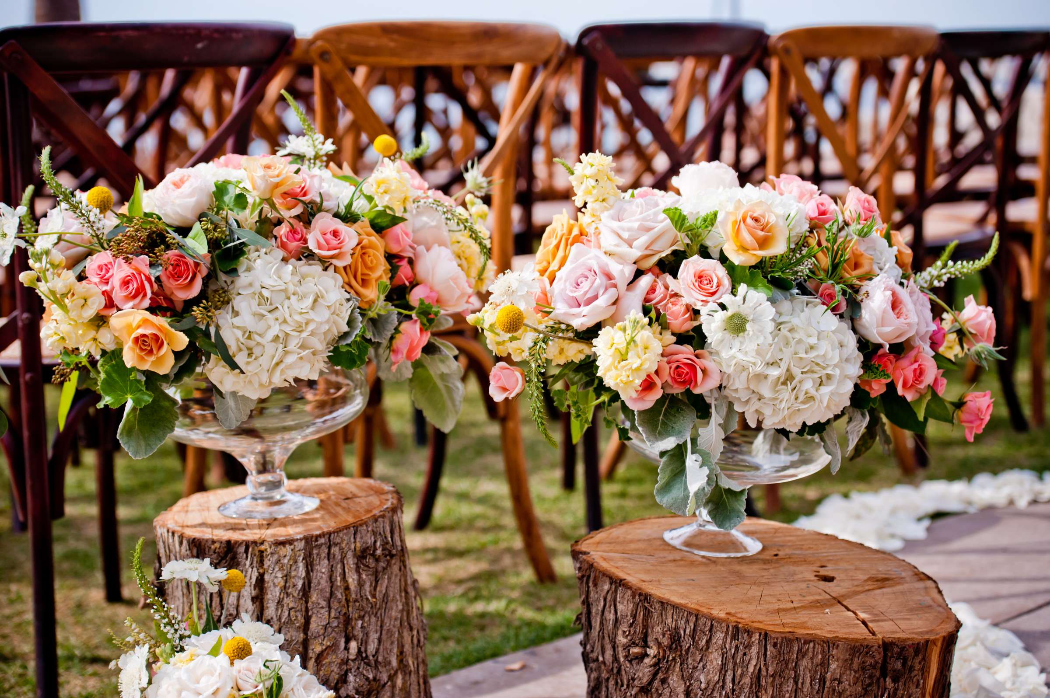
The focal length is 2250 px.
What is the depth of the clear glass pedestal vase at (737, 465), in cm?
227.5
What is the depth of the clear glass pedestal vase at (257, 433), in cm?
234.6
